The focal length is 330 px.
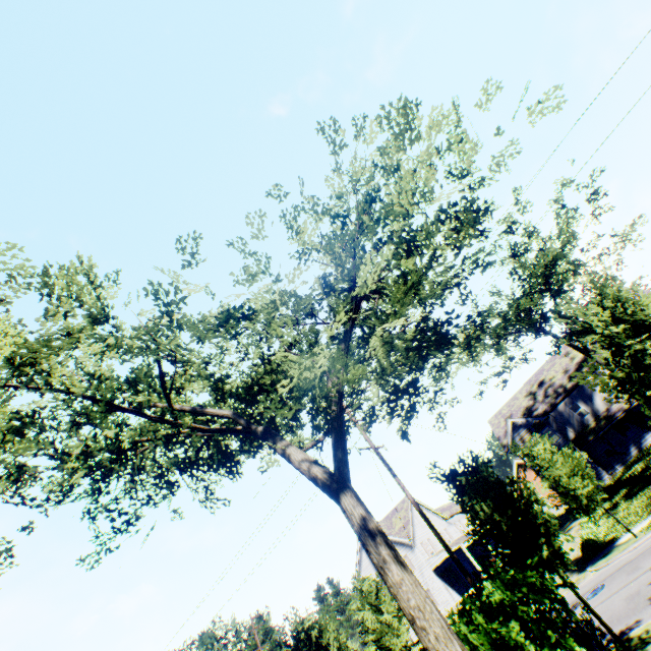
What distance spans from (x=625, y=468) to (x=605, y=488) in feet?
10.7

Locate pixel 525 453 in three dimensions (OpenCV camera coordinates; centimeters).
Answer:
(1275, 814, 2077)

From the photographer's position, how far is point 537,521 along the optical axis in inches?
420

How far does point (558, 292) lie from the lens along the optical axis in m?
21.2

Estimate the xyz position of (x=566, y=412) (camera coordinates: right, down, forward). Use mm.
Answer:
(24274, 8775, 32844)

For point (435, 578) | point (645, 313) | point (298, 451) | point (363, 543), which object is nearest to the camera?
point (363, 543)

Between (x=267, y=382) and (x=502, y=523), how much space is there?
8.84 meters

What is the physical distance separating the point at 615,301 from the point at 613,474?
97.4 feet

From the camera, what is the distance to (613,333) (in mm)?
9898

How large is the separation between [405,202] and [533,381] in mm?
41280

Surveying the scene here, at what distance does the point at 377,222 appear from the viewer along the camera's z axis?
8.73 metres

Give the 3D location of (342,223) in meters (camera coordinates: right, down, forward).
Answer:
(0.44, -2.67, 8.50)

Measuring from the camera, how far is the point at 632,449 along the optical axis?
29.2m

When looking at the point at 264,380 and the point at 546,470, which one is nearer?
the point at 264,380

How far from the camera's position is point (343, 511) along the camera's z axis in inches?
229

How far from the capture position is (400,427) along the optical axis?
7457mm

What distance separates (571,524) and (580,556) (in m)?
9.03

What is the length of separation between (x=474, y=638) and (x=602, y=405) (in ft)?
116

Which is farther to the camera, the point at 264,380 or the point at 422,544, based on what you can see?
the point at 422,544

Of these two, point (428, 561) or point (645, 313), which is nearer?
point (645, 313)

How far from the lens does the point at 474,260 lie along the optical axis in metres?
5.95

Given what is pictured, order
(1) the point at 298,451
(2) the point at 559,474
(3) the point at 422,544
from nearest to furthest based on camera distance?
(1) the point at 298,451 < (2) the point at 559,474 < (3) the point at 422,544

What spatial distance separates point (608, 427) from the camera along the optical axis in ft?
96.8
